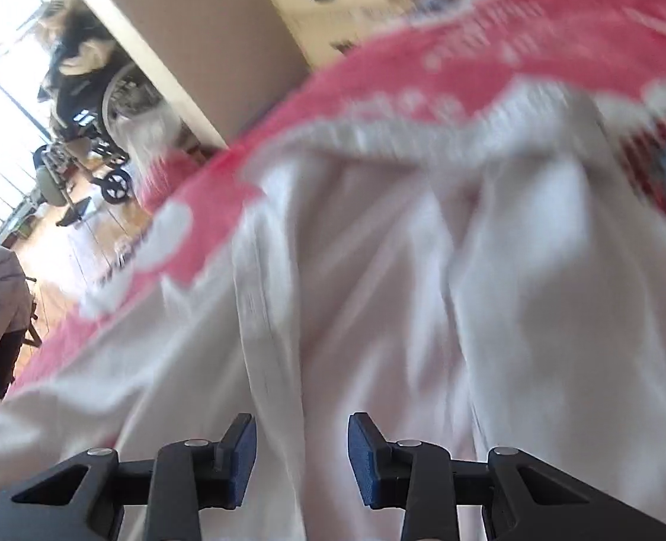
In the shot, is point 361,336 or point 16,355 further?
point 16,355

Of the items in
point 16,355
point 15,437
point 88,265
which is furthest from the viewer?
point 88,265

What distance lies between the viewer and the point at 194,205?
1.636 ft

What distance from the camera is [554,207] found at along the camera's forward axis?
0.267m

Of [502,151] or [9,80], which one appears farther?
[9,80]

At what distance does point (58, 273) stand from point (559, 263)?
2.115 meters

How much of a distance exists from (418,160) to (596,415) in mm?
247

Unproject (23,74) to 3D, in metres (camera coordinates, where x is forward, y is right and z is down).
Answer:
(2.099, -1.898, -1.310)

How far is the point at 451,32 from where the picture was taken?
0.514m

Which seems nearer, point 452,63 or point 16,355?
point 452,63

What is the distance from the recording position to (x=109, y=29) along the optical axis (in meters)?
1.219

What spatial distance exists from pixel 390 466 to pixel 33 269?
98.43 inches

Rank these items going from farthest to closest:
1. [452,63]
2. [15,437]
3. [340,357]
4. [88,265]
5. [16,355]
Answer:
[88,265] → [16,355] → [452,63] → [15,437] → [340,357]

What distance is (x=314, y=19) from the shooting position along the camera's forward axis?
3.673 feet

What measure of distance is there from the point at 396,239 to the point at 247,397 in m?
0.152

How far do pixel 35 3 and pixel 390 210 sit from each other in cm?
300.0

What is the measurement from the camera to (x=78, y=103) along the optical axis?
147.9cm

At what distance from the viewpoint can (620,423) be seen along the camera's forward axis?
0.181 meters

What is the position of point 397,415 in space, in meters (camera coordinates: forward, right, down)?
(0.252, 0.040, 0.085)

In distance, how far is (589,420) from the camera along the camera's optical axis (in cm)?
18.6

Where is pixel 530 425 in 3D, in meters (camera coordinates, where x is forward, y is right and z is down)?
(0.191, 0.097, 0.072)

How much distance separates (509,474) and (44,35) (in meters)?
2.006

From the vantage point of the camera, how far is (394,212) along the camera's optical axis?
332 millimetres
